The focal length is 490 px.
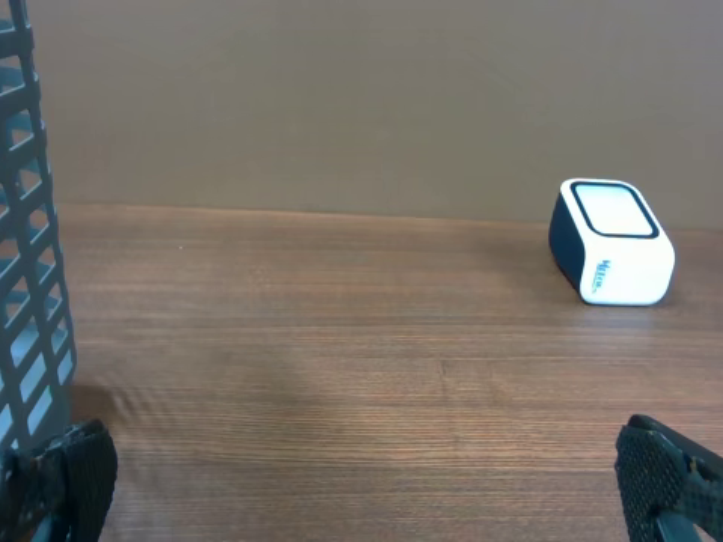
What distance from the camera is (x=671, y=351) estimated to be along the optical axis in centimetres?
41.1

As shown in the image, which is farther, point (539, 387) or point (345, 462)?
point (539, 387)

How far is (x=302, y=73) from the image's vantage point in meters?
0.54

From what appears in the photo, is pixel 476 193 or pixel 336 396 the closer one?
pixel 336 396

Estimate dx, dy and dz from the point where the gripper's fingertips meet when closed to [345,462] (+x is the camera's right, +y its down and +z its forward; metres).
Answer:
(-0.010, 0.083, 0.202)

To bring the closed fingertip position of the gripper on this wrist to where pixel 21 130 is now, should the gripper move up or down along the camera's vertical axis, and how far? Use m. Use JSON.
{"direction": "up", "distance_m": 0.102}

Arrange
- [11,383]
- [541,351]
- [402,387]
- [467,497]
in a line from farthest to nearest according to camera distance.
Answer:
[541,351] → [402,387] → [467,497] → [11,383]

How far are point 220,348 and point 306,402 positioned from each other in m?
0.09

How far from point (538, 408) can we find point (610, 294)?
6.96 inches

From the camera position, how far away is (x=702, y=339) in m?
0.43

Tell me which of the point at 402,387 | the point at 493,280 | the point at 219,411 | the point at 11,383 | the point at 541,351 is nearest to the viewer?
the point at 11,383

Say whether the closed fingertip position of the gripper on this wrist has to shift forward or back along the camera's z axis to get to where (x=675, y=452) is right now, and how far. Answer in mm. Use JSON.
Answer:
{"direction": "back", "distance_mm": 18}

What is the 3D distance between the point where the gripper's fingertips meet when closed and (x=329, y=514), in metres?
0.20

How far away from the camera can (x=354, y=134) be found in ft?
1.89

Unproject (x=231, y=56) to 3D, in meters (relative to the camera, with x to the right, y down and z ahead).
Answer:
(-0.141, -0.233, 0.531)

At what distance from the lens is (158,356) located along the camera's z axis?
0.37 meters

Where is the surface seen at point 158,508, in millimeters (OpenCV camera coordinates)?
(-110, 129, 265)

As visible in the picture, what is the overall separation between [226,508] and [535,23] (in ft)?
1.76

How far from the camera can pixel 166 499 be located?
270 millimetres

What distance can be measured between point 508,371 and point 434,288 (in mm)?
124

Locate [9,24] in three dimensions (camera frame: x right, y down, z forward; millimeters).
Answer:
(-150, -105, 209)

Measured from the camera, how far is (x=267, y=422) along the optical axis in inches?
12.65

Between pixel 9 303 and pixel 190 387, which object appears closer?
pixel 9 303

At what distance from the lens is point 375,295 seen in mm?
462

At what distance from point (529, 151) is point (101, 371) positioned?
505mm

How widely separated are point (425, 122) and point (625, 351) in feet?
1.07

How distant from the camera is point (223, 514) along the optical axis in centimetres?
26.4
